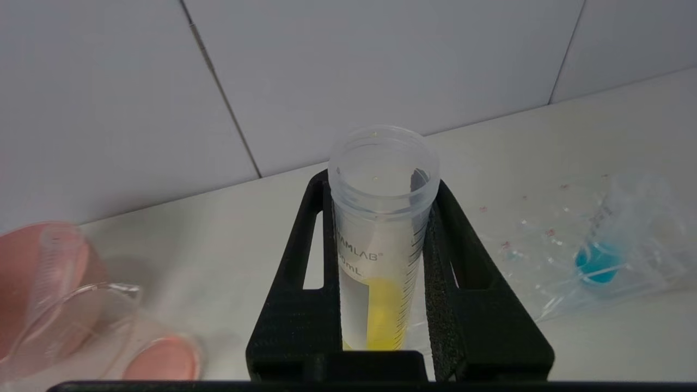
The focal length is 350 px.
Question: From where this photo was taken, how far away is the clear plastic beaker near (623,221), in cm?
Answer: 23cm

